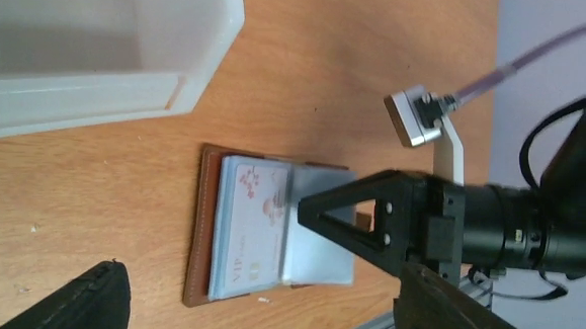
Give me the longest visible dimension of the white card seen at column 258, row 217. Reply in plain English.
Around 3.4in, longest side.
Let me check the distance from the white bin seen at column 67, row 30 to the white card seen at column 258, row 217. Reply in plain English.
It comes to 6.6in.
